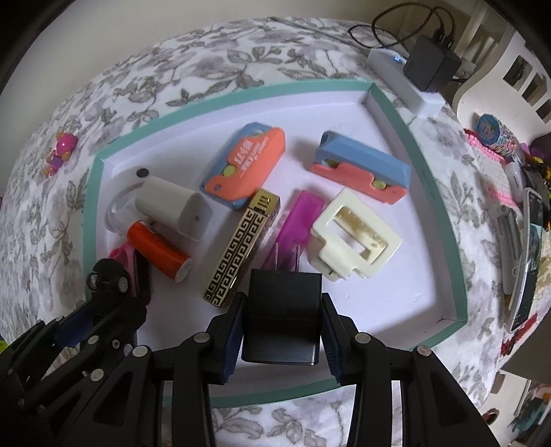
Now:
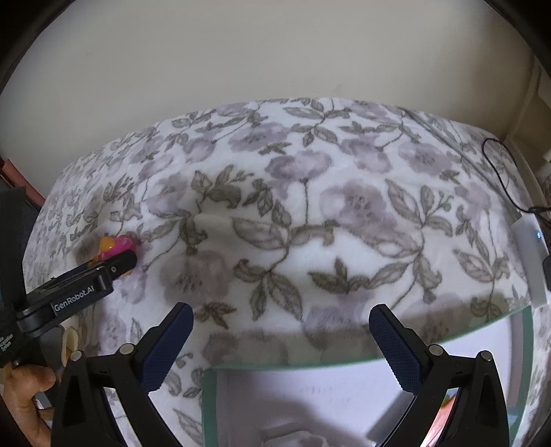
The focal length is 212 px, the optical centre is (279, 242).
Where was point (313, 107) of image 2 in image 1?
[196, 33]
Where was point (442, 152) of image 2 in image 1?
[292, 31]
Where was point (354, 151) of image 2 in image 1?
[214, 45]
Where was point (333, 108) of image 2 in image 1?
[210, 30]
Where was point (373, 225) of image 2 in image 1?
[210, 71]
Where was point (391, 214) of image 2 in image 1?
[226, 63]
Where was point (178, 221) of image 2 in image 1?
[101, 114]
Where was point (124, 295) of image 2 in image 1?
[66, 172]
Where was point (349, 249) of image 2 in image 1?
[189, 82]
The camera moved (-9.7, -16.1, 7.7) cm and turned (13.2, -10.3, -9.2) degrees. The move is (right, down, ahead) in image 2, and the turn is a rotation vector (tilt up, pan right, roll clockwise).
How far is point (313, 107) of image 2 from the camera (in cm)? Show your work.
Same point in image 1: (196, 33)
Lens distortion: too large to triangulate
Depth by eye ≈ 26.0 cm
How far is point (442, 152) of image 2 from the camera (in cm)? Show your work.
Same point in image 1: (292, 31)
Lens distortion: too large to triangulate
Depth by eye ≈ 19.9 cm
